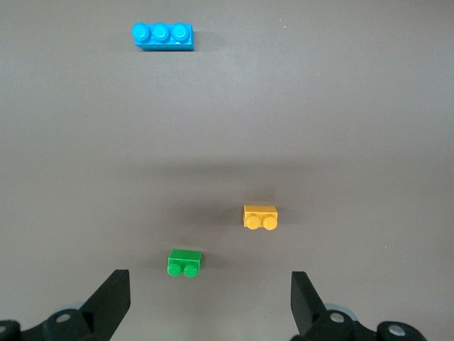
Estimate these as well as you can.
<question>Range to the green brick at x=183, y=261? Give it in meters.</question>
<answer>approx. 0.54 m</answer>
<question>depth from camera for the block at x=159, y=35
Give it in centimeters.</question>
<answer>approx. 44 cm</answer>
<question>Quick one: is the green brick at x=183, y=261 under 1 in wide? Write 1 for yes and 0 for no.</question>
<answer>0</answer>
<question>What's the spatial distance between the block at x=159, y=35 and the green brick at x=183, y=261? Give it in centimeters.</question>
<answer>approx. 41 cm</answer>
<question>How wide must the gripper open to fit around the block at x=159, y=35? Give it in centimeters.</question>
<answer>approx. 4 cm</answer>
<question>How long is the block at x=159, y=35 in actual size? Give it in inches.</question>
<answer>approx. 4 in</answer>
